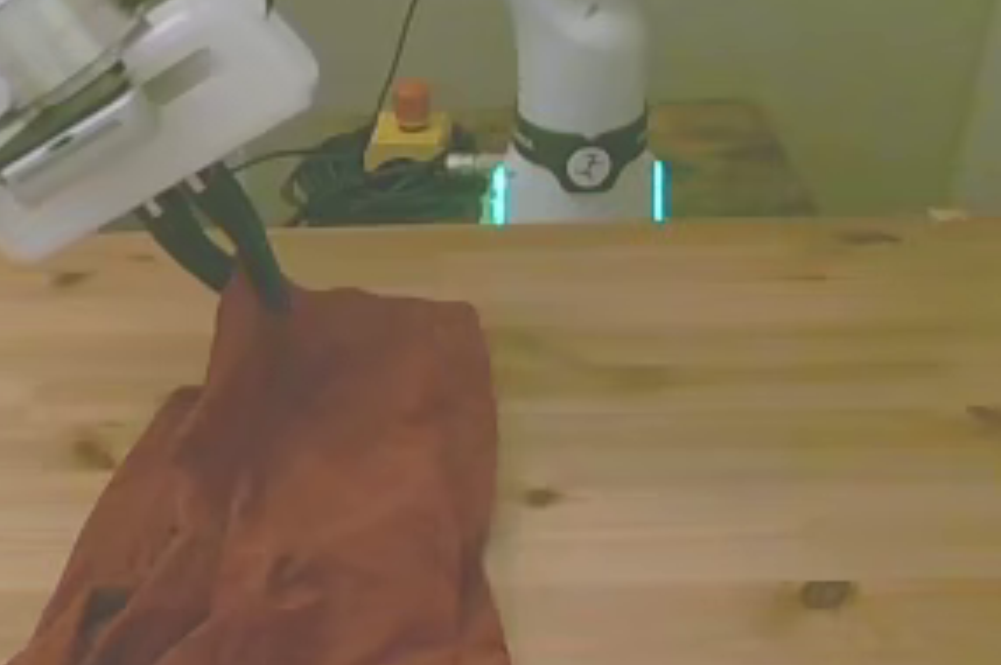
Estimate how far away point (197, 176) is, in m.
0.73
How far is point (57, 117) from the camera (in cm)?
69.3
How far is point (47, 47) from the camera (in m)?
0.66
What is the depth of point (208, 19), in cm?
66.8
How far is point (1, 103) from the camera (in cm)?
67.9
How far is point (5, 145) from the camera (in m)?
0.71
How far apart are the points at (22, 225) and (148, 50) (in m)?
0.13
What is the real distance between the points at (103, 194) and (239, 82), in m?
0.10
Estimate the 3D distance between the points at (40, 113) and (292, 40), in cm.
13.5
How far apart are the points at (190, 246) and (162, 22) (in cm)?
13.1
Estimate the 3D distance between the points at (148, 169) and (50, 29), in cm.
9.4
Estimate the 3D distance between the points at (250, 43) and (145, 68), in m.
0.06
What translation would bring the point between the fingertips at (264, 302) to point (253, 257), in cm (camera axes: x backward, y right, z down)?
2.8, -0.3, -2.4
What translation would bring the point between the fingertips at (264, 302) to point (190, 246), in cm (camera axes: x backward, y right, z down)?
3.0, -3.8, -3.0
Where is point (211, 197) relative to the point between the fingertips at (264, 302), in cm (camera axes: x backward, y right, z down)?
4.8, -2.4, -5.5
